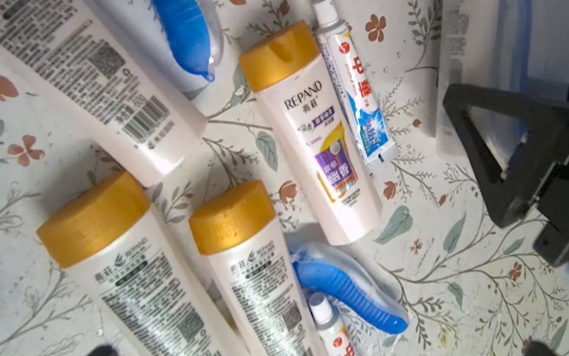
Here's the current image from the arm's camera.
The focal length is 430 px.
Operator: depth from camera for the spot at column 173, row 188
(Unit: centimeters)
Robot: Its depth is about 22.3 centimeters.
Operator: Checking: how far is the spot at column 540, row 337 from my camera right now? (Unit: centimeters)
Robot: Approximately 40.3 centimeters.
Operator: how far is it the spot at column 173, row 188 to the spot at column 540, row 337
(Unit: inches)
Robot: Around 14.6 inches.
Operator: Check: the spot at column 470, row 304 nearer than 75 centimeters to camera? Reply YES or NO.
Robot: YES
